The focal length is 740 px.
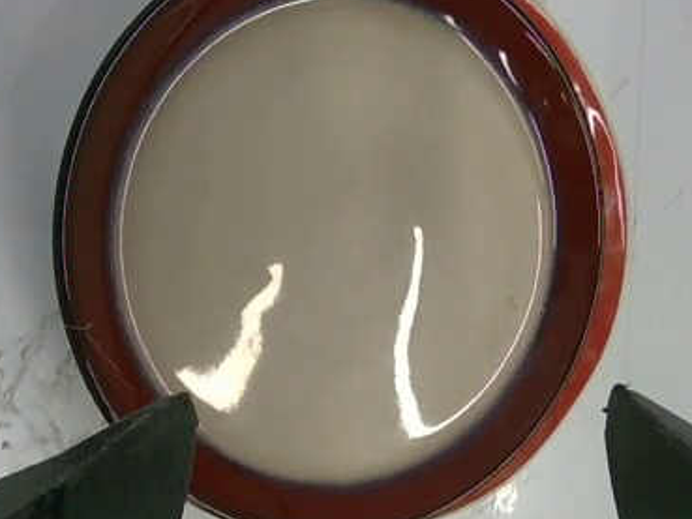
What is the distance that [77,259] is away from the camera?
202 mm

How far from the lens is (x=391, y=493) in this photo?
0.860 feet

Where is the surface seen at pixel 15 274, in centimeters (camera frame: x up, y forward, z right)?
(-0.5, 24.5, -10.6)

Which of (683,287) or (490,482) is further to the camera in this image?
(683,287)

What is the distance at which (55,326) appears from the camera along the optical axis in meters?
0.250

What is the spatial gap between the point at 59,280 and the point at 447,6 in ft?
0.512

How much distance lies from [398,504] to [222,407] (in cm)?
7.2

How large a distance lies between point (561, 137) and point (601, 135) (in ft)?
0.049

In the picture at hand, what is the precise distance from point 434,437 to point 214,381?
8.8 centimetres

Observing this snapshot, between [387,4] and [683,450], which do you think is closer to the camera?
[683,450]

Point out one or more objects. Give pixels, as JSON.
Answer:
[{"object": "cream-centred plate", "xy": [340, 223]}]

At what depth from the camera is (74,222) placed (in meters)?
0.201

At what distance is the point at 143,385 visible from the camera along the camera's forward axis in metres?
0.221

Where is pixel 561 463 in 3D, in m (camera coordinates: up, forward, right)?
(-0.097, 0.335, 0.102)

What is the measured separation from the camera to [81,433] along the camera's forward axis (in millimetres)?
255

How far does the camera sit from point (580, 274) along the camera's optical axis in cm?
29.1

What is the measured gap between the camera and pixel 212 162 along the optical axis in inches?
9.57
